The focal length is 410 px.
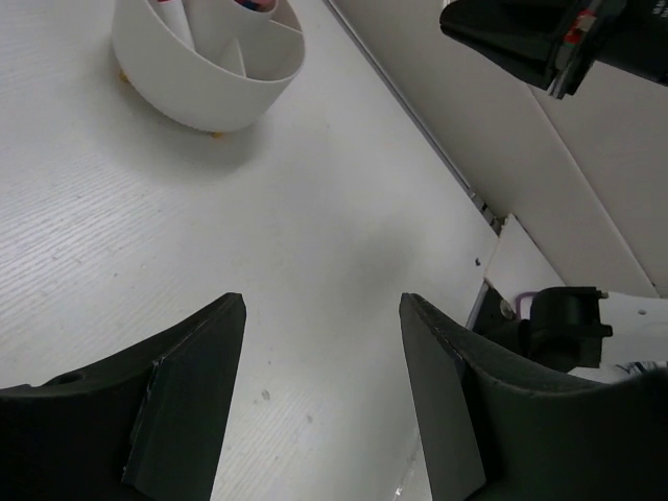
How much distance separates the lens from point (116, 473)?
6.7 centimetres

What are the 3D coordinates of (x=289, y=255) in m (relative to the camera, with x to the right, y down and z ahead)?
(-0.046, -0.001, 0.397)

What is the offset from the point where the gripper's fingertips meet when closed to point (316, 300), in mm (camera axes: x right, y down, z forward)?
(-14, 26, 248)

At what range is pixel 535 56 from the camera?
26.2 centimetres

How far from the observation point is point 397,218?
522 mm

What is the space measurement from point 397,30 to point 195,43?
0.42 metres

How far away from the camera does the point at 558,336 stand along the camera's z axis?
1.375 ft

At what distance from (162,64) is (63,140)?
94 millimetres

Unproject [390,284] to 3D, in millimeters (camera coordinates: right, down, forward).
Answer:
(62, 32, 472)

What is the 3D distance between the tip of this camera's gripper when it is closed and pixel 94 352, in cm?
20.1

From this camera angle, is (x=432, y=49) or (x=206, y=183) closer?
(x=206, y=183)

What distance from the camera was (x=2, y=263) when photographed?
0.835ft

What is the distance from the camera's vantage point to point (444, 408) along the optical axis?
3.49 inches

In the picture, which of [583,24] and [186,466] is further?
[583,24]

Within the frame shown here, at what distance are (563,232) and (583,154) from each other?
143 millimetres

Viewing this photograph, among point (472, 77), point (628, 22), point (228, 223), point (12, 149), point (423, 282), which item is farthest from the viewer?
point (472, 77)

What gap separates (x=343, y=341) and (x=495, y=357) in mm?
322

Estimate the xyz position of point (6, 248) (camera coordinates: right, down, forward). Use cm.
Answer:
(-21.1, -0.5, 25.9)

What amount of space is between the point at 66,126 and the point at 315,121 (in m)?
0.27

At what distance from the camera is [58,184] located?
0.953ft

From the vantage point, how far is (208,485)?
108 millimetres

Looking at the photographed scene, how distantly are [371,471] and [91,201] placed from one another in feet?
1.06

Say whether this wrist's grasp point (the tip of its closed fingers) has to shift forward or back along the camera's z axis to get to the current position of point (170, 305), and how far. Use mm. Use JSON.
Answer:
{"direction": "forward", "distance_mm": 160}

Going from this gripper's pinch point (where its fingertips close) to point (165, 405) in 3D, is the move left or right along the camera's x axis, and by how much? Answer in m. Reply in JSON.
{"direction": "left", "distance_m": 0.028}

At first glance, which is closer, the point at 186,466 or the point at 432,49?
the point at 186,466

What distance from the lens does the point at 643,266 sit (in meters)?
0.67

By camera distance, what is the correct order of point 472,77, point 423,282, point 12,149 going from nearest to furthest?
1. point 12,149
2. point 423,282
3. point 472,77
